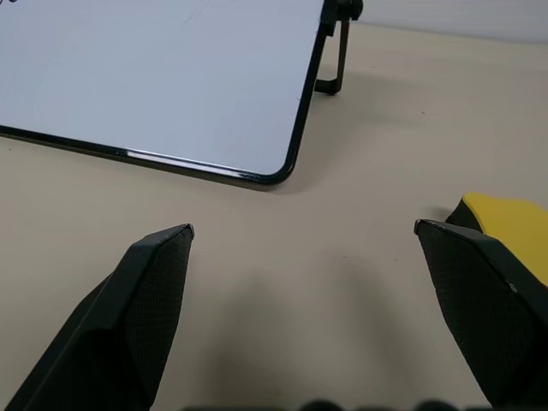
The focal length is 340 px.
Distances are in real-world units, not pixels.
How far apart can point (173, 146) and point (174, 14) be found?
0.308 feet

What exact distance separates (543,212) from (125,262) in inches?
7.20

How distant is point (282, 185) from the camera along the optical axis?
0.642 ft

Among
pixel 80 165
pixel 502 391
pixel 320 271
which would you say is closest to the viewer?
pixel 502 391

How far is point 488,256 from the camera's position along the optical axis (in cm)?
7.1

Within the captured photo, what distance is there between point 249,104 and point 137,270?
146 millimetres

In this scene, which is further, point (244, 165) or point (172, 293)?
point (244, 165)

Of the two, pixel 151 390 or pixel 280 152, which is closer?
pixel 151 390

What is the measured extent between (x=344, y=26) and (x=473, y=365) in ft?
0.706

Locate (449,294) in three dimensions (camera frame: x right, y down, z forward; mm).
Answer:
(45, 22, 83)

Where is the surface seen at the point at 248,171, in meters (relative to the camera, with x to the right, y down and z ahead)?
(-0.011, -0.018, 0.186)

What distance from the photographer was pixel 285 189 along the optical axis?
0.193 meters

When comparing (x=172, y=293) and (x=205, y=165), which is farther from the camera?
(x=205, y=165)

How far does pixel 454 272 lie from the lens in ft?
0.268

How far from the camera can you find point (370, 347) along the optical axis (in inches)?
4.63

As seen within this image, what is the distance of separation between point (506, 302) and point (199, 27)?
0.716ft

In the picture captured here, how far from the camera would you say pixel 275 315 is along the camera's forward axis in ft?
0.410

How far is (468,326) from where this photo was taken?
75 mm

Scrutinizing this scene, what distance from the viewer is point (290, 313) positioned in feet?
0.417

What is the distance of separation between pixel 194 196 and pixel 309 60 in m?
0.105

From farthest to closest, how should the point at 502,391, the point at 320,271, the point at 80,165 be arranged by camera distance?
the point at 80,165
the point at 320,271
the point at 502,391

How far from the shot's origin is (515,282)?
6.5 centimetres

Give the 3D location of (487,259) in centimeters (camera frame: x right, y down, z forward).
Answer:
(4.6, 1.2, 7.0)
